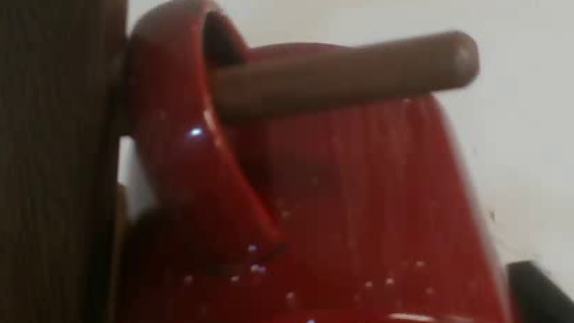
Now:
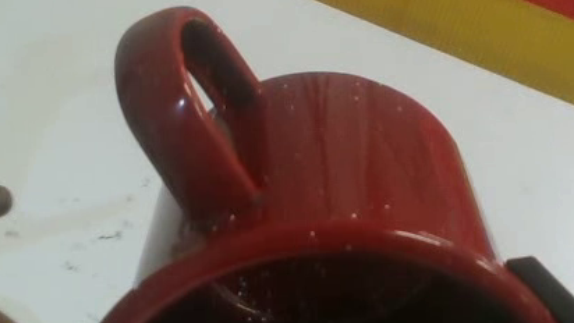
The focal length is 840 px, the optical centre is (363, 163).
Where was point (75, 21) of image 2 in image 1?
out of view
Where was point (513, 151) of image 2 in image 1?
out of view
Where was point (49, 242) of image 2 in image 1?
hidden
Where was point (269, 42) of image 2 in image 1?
out of view
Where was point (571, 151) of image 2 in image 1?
out of view
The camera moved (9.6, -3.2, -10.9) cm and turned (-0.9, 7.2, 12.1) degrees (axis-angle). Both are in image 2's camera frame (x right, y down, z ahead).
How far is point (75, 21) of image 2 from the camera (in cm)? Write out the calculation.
Match in image 1: out of view, so can't triangulate
Estimated depth ~ 55.2 cm
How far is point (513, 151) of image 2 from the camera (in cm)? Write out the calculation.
Match in image 1: out of view, so can't triangulate
Estimated depth ~ 55.7 cm
